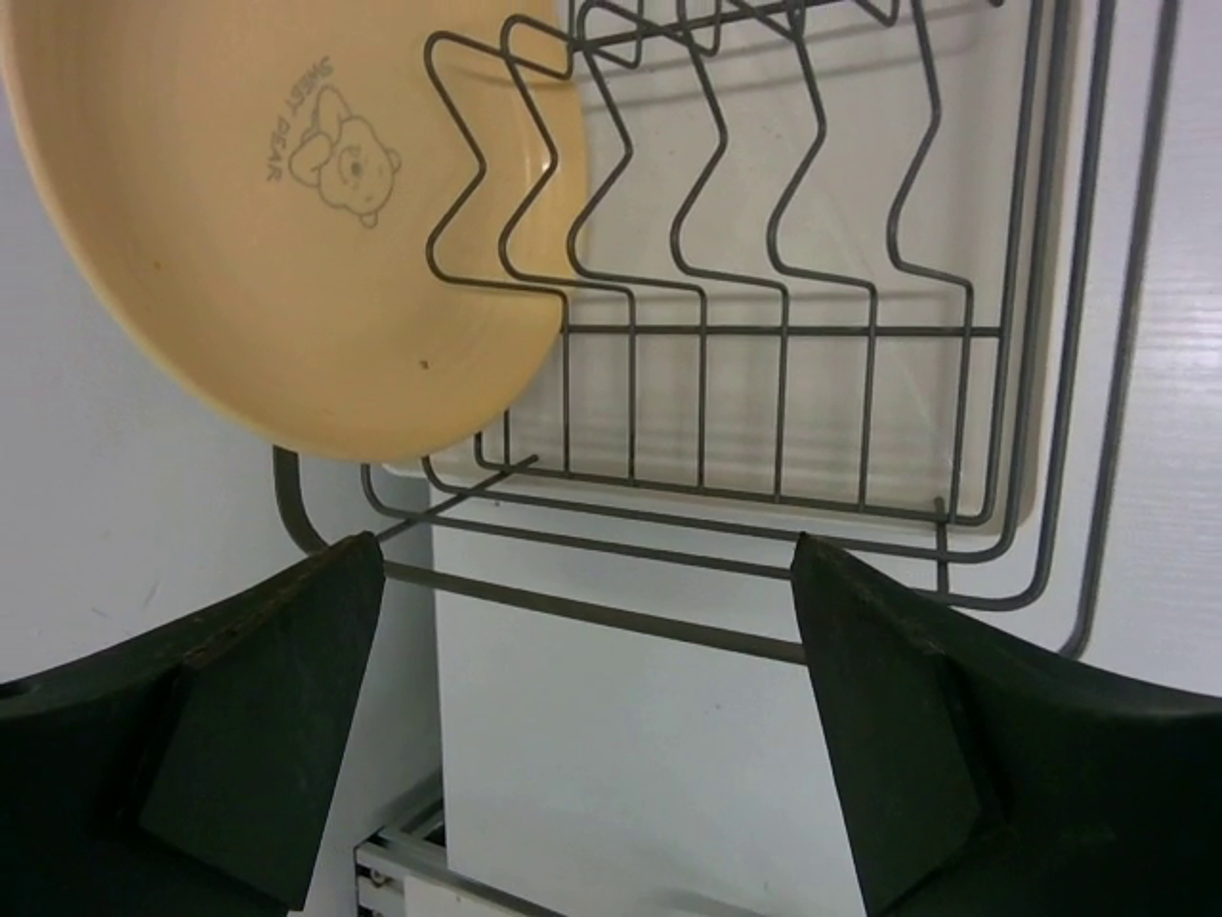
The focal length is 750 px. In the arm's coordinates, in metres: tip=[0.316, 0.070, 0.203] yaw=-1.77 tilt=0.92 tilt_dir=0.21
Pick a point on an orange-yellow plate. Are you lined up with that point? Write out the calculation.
Orange-yellow plate: at (287, 191)
Going straight down, the gripper lands at: (796, 486)
Error right in the picture ≈ -0.116 m
Error up in the picture ≈ 0.095 m
Picture right, in the arm's axes = (cos(yaw), sin(yaw)) = (cos(-1.77), sin(-1.77)) = (-0.198, -0.980)
Picture up, in the arm's axes = (-sin(yaw), cos(yaw)) = (0.980, -0.198)
Move = error right × picture right + error up × picture up = -0.116 × (-0.198, -0.980) + 0.095 × (0.980, -0.198) = (0.116, 0.095) m
New position = tip + move = (0.316, 0.070) + (0.116, 0.095) = (0.432, 0.165) m
Distance to move = √(0.116² + 0.095²) = 0.150 m
Lined up (within 0.02 m)? 0.150 ≥ 0.02, so no
